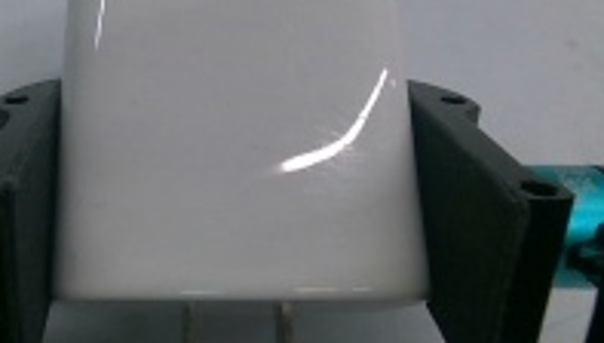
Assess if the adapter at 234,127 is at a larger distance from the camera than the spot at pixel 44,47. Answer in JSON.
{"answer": false}
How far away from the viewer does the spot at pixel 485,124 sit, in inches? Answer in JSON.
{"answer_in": 5.1}
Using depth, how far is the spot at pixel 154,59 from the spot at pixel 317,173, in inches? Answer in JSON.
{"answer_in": 0.9}
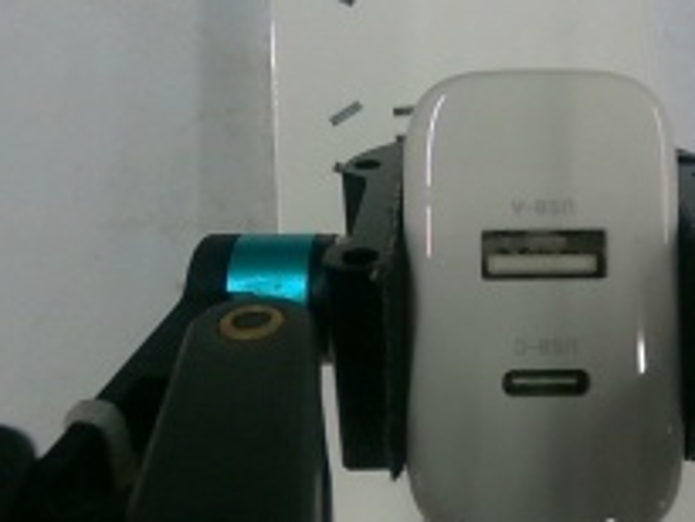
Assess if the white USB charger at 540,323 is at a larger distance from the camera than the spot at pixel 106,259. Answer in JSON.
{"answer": false}
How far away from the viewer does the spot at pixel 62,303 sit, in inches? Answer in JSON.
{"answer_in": 7.7}
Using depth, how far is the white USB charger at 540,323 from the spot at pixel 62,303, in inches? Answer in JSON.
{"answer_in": 5.5}
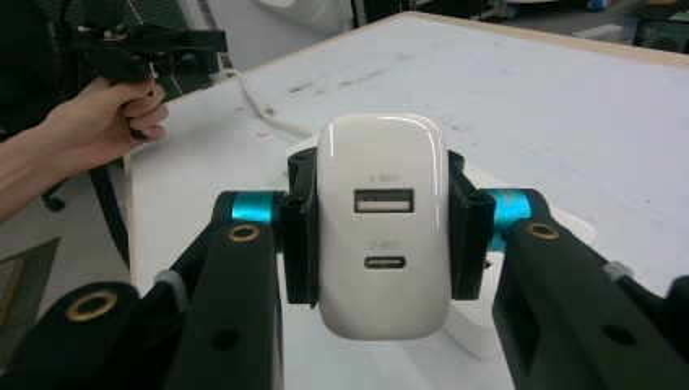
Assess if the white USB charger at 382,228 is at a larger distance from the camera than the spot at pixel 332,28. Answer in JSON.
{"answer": false}
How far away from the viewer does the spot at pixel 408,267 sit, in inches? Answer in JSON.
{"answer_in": 3.6}
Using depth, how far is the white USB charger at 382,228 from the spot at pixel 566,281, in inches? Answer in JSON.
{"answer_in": 1.7}
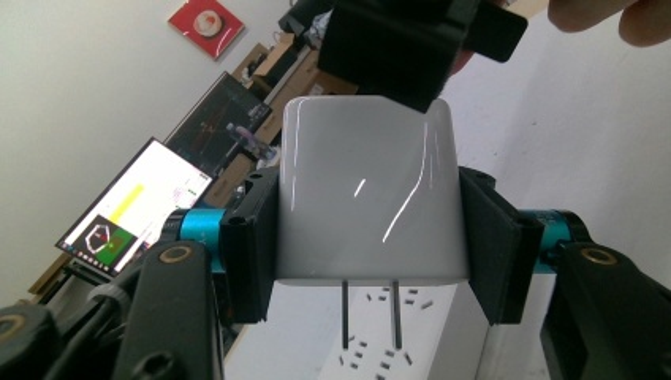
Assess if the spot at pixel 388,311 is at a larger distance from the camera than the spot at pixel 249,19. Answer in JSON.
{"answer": false}
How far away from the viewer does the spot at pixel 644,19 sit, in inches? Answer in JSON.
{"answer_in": 4.3}
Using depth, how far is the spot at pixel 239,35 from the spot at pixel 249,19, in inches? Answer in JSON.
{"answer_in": 7.3}
